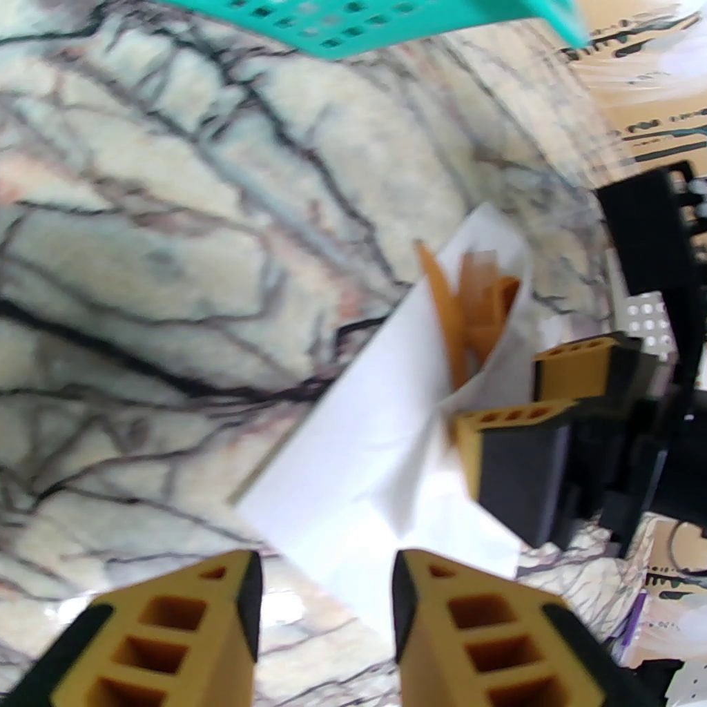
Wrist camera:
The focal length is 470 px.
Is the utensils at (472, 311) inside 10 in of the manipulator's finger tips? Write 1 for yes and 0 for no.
1
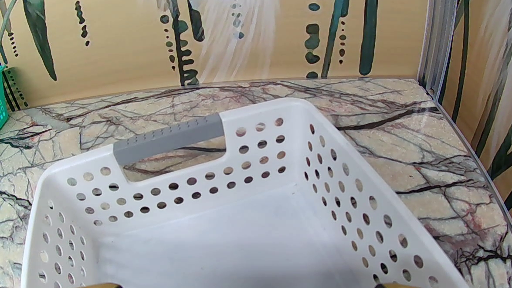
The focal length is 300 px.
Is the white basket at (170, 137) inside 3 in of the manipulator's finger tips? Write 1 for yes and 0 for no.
0
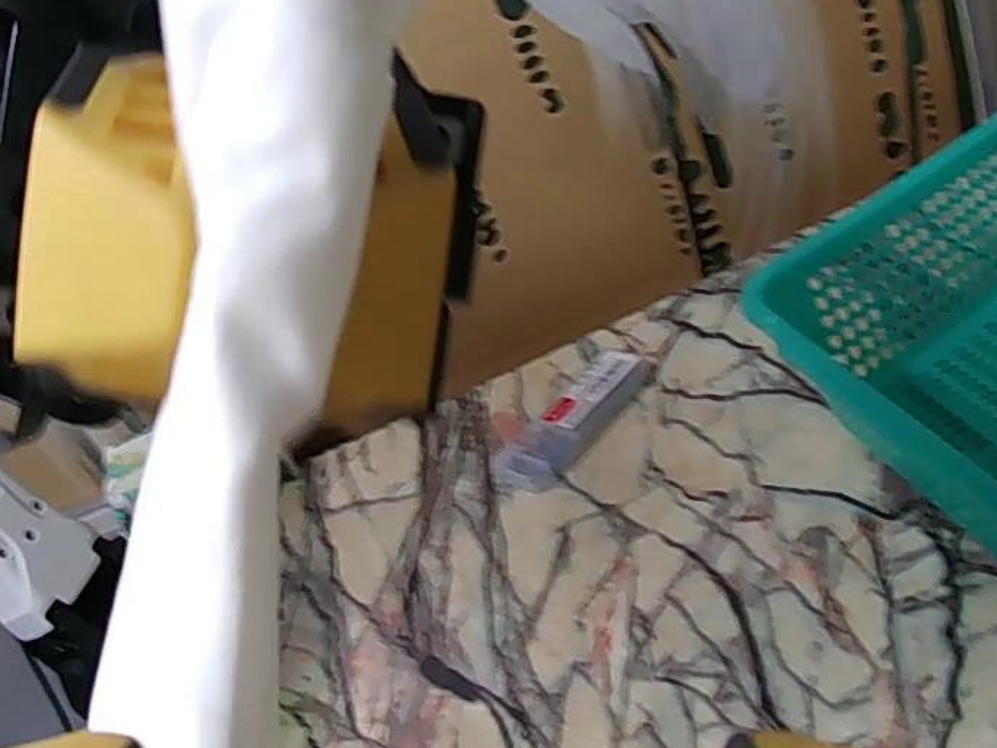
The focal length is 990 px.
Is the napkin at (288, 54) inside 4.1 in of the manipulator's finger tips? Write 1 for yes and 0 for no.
1
